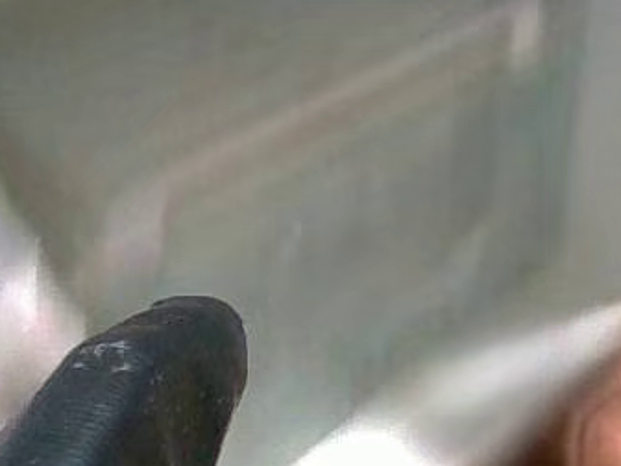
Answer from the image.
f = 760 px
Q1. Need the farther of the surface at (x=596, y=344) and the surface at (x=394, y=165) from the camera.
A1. surface at (x=596, y=344)

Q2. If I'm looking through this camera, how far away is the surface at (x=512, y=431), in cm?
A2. 52.2

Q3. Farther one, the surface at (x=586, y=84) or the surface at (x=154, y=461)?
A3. surface at (x=586, y=84)

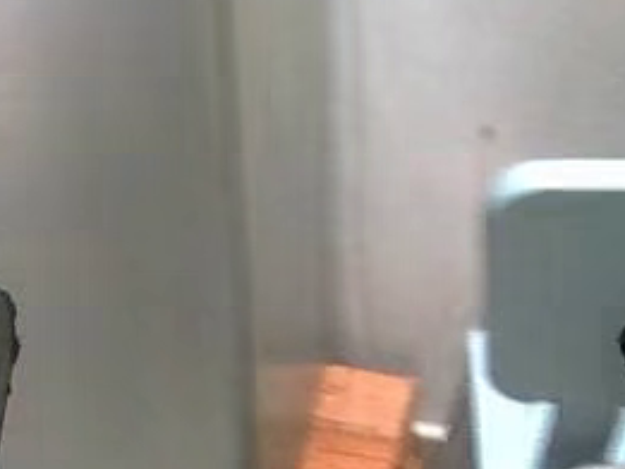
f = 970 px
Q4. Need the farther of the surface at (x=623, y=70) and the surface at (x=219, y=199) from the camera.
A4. surface at (x=623, y=70)

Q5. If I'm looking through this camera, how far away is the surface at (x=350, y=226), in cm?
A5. 103.6

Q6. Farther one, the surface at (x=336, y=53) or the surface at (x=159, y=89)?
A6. surface at (x=336, y=53)

